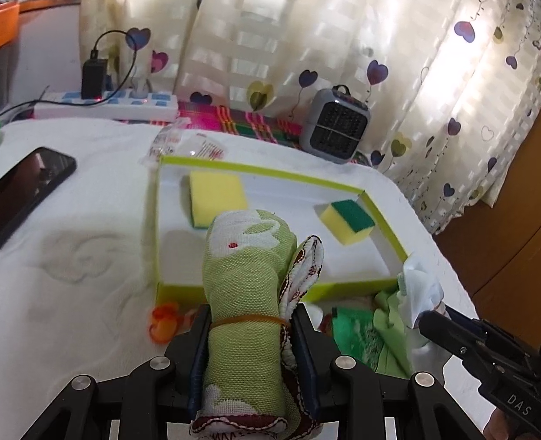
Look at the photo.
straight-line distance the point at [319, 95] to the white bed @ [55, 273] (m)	0.46
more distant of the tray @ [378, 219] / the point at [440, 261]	point at [440, 261]
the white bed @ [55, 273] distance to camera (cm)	15
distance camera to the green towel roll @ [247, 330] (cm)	9
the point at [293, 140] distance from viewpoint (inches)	21
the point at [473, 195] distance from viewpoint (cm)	82
